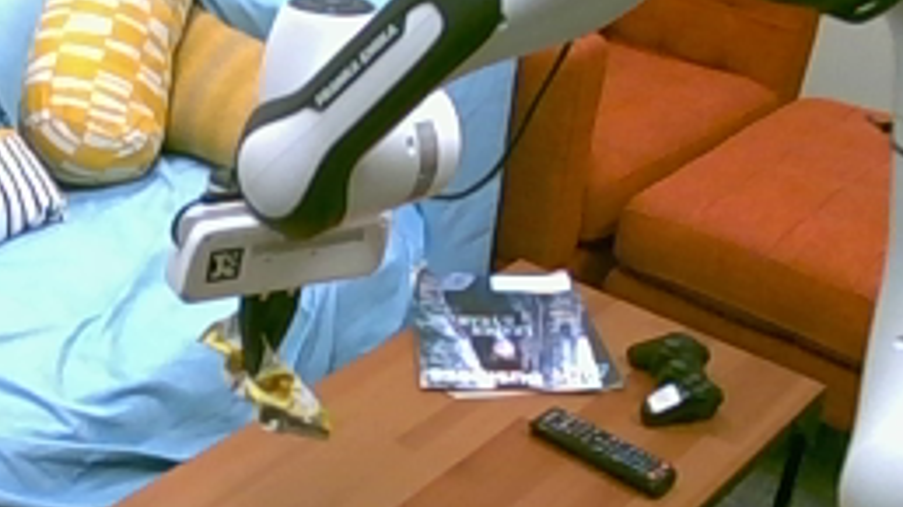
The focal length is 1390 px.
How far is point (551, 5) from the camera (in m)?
0.829
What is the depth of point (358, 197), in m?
0.960
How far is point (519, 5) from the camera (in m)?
0.829
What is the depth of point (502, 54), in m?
0.856
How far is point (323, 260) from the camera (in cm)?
117.7
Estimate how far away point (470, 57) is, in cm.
85.1
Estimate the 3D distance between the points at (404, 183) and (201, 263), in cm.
19.9
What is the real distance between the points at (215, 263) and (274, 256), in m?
0.056
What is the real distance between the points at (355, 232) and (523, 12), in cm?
36.6
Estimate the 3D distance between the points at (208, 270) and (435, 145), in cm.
22.2
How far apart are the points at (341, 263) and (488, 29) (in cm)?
37.6
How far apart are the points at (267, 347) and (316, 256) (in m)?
0.099
